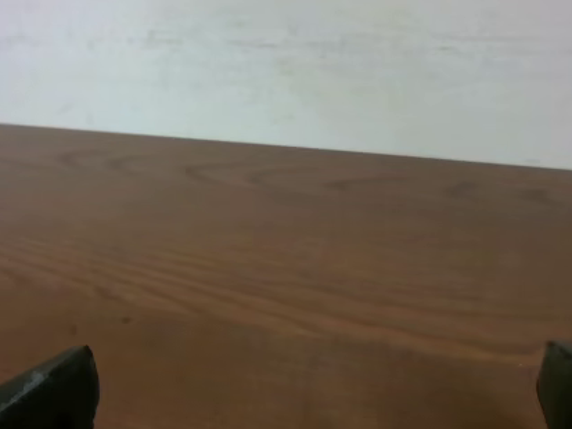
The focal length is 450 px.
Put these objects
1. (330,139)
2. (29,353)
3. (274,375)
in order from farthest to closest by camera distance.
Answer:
(330,139) → (29,353) → (274,375)

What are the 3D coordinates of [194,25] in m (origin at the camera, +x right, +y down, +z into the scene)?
(-0.121, -0.252, 0.608)

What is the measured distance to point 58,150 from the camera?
26.61 inches

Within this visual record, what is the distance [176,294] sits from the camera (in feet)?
1.244

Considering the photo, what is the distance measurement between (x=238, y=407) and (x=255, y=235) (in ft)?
0.648

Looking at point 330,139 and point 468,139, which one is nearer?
point 468,139

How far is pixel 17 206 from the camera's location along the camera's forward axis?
530mm

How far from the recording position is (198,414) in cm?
27.9

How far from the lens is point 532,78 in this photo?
509 millimetres

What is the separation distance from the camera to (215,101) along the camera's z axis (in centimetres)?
65.3

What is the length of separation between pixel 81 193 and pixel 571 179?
0.592 m

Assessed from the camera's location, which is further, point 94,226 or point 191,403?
point 94,226

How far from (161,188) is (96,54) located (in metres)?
0.272

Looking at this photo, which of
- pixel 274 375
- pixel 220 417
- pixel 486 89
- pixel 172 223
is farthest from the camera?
pixel 486 89

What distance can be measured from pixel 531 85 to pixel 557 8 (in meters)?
0.083

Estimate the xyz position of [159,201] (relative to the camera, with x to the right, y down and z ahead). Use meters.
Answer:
(-0.143, -0.015, 0.524)

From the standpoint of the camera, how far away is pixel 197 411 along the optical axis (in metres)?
0.281

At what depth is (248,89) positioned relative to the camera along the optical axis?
0.627 m

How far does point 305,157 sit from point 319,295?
0.283 meters

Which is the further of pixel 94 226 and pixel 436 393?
pixel 94 226

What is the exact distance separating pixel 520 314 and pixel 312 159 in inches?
13.52

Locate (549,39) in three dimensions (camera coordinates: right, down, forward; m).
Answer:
(0.296, -0.197, 0.485)

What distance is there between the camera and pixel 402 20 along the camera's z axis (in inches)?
20.66
